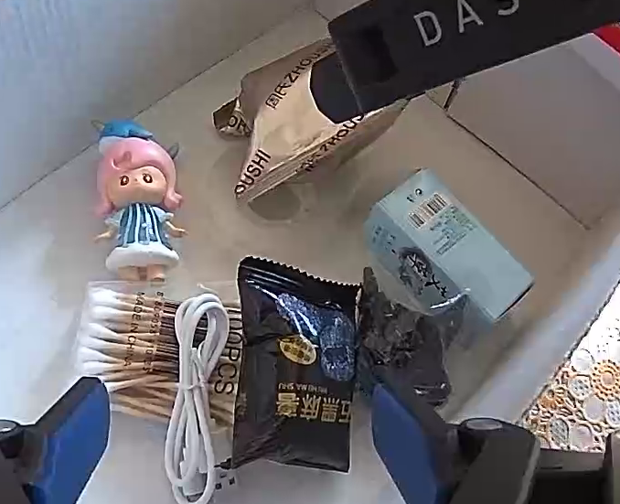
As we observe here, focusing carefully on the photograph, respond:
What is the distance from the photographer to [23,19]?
0.224m

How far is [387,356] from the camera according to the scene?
25.4 cm

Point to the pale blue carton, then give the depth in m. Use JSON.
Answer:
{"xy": [445, 241], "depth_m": 0.276}

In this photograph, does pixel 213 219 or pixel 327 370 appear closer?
pixel 327 370

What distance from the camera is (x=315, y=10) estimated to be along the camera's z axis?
0.375 meters

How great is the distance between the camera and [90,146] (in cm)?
30.8

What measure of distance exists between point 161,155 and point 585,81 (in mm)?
186

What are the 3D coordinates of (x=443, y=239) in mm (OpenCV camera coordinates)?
(55, -5, 277)

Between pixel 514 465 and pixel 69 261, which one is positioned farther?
pixel 69 261

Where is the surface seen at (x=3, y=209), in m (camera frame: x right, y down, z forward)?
(-0.137, -0.018, 0.286)

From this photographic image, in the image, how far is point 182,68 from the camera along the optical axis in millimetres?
323

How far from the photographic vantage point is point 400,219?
0.914 feet

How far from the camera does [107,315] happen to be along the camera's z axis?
0.246 m

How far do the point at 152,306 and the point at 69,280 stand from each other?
0.050 meters

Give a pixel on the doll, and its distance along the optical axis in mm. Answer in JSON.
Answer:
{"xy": [139, 205], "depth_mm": 273}

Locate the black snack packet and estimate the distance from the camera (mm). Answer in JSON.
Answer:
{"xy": [294, 365], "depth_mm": 225}

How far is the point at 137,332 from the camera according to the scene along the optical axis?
0.809 feet

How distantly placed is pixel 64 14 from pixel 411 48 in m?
0.165

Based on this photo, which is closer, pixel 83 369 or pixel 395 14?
pixel 395 14

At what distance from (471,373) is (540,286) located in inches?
2.36

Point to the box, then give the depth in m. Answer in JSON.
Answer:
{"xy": [29, 77], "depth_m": 0.246}
